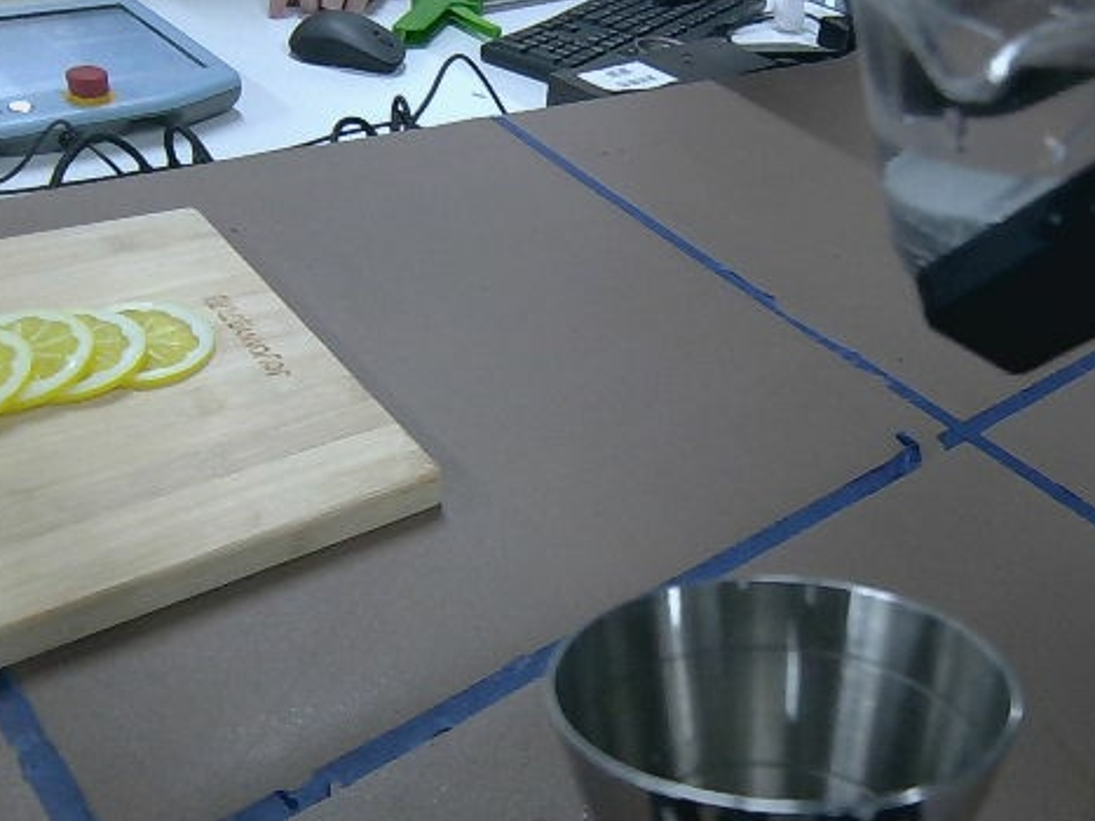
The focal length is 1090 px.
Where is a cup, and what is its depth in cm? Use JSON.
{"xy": [784, 744], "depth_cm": 14.5}
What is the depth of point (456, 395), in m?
0.486
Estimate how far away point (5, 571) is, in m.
0.347
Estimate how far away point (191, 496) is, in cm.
38.6
